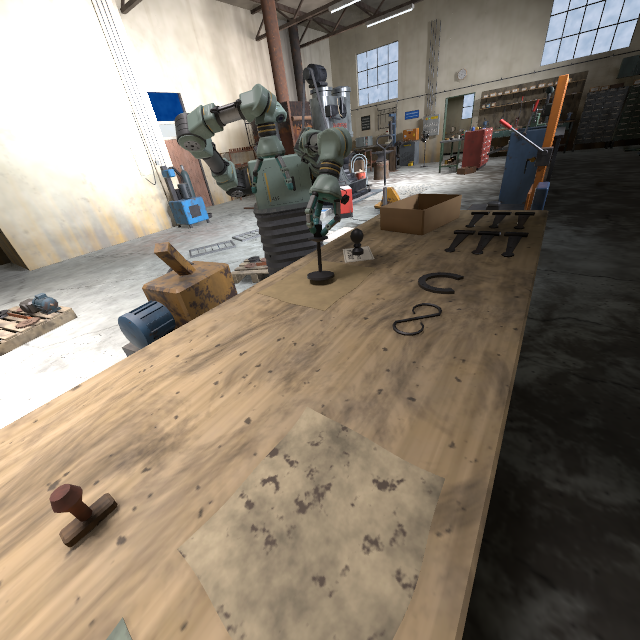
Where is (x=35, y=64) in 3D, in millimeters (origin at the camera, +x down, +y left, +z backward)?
(-4125, 4593, -4620)

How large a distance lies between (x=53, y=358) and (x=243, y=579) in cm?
305.4

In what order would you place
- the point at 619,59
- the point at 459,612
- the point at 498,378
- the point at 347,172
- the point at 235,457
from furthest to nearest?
the point at 619,59 > the point at 347,172 > the point at 498,378 > the point at 235,457 > the point at 459,612

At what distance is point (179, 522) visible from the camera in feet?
1.15

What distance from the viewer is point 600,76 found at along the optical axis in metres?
8.32

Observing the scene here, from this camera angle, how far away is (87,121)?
5267 mm

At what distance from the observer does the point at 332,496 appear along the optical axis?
0.35 metres

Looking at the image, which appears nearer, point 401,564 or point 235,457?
point 401,564

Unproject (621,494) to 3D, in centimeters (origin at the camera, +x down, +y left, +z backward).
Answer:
(65.0, -112.4, -106.7)

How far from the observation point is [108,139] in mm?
5567

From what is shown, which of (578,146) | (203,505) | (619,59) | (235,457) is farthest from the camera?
(578,146)

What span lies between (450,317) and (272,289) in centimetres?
51.8

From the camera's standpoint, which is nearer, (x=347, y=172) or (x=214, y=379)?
(x=214, y=379)

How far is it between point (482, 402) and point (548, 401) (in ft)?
4.54

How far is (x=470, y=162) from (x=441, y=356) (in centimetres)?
988.8

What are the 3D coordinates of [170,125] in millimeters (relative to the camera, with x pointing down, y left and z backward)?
(-5295, 4070, -7789)

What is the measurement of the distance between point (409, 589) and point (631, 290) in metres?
3.02

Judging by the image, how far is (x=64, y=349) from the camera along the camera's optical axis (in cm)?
253.5

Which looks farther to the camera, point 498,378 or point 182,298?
point 182,298

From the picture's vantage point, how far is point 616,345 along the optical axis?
1714 millimetres

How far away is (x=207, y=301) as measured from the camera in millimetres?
2273

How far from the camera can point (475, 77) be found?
9834 mm

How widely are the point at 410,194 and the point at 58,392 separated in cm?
686.7
